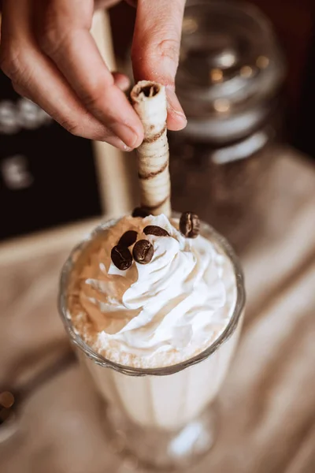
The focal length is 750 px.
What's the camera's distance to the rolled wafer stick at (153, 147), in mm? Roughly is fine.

323

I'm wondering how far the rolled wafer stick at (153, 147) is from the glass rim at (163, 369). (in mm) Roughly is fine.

101

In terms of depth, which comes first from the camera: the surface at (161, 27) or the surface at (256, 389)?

surface at (161, 27)

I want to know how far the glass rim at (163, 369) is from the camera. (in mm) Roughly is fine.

344

